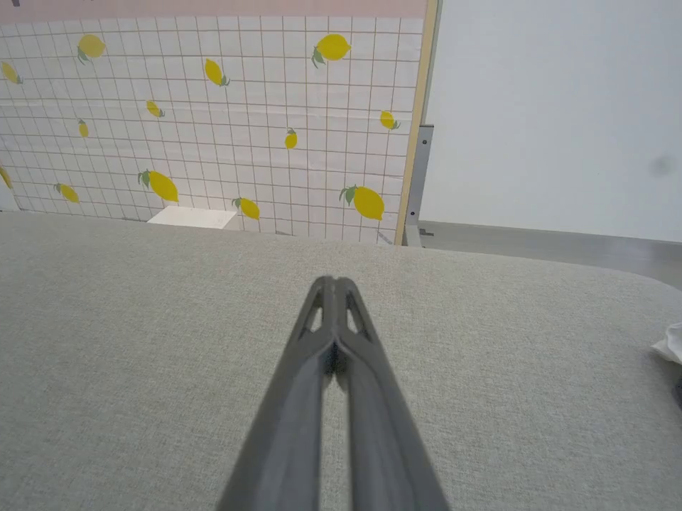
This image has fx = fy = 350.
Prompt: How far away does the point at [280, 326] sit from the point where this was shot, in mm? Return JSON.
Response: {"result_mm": 292}

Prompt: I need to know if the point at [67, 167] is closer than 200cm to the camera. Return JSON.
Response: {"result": true}

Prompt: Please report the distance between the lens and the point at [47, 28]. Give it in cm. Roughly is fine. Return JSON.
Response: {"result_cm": 79}

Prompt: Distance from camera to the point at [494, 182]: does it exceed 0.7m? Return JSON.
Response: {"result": true}

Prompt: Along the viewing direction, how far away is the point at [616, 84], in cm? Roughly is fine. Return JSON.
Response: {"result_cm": 87}

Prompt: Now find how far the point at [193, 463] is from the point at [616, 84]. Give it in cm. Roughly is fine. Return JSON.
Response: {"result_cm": 116}

